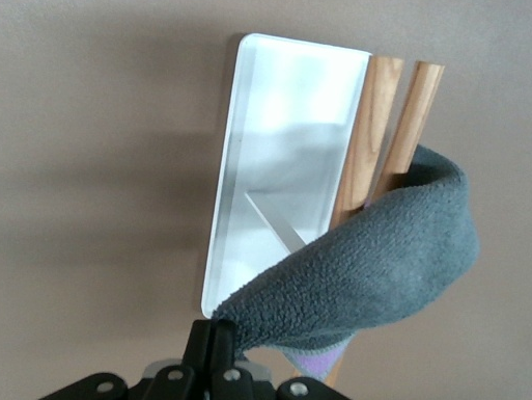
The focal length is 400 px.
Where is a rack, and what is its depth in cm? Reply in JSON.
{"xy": [286, 151], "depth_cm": 31.8}
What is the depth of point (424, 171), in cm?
23.0
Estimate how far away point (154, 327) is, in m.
0.36
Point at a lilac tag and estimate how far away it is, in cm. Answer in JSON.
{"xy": [319, 361], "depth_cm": 19.0}
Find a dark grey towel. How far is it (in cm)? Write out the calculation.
Position in the image: (391, 265)
Edge pixels: (326, 232), (396, 321)
Apparent span = √((396 - 326)² + (321 - 232)²) = 113 px
Actual span ≈ 4.9 cm
Depth = focal length · actual span / apparent span = 400 · 4.9 / 113 = 17.3 cm
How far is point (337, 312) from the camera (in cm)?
16.1
